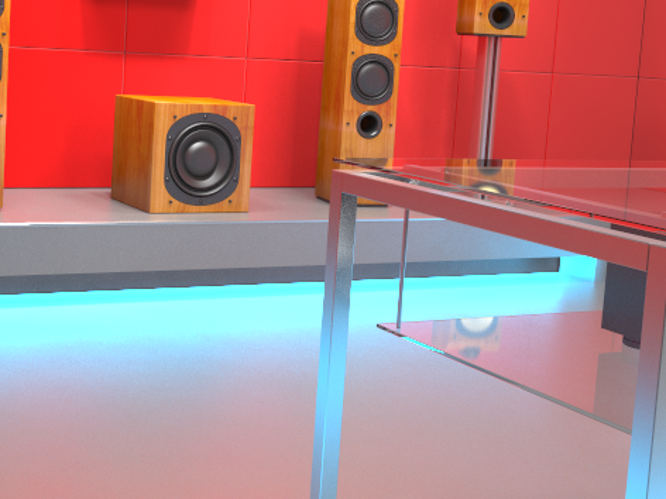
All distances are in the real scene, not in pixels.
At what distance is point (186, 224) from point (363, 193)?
2432mm

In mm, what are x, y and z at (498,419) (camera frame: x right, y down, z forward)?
(374, 385, 2918)

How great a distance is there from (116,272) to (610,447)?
1795 mm

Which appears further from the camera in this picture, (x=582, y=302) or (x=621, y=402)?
(x=582, y=302)

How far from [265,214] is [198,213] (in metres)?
0.23

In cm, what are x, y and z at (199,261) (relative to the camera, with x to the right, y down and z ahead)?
(-42, 4, 391)

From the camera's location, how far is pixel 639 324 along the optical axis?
154 cm

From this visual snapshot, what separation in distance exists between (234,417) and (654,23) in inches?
143

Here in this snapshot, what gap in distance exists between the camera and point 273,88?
4.82 meters

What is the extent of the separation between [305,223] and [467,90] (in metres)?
1.51

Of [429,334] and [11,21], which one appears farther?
[11,21]

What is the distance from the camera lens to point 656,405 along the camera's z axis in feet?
3.61

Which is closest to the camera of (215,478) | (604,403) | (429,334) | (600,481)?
(604,403)

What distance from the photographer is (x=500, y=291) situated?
14.6ft

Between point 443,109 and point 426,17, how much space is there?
15.5 inches

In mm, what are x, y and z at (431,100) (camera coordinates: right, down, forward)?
(404, -618, 5218)

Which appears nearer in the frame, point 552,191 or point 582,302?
point 552,191

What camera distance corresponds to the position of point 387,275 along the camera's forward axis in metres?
4.53

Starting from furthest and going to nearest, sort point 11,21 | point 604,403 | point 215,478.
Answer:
point 11,21 → point 215,478 → point 604,403

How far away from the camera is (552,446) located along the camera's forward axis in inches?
108

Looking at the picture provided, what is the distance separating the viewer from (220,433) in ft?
8.69

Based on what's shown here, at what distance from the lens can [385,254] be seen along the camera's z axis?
427cm

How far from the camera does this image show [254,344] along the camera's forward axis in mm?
3425
